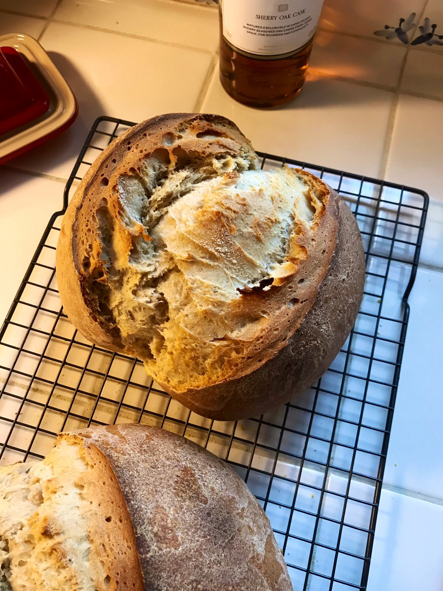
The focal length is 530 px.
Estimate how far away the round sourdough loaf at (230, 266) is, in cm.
29.4
